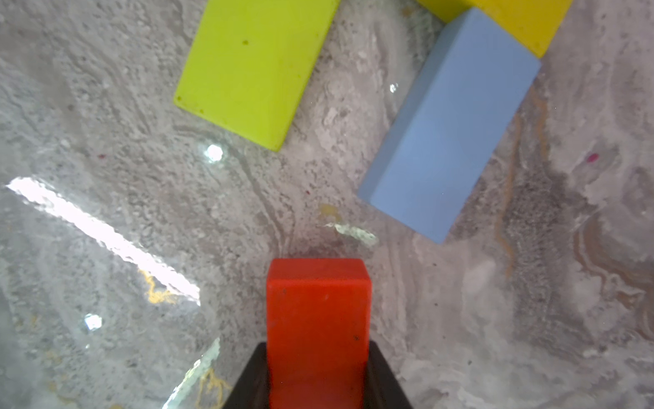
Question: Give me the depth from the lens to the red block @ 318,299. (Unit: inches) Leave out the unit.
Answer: 3.0

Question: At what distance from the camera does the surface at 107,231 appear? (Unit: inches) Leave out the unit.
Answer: 3.4

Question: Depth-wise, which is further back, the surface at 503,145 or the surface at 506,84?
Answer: surface at 503,145

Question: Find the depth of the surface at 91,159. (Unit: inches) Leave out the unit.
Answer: 3.2

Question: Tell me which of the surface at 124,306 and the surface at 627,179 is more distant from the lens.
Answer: surface at 627,179

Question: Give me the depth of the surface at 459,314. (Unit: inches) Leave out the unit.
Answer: 4.6

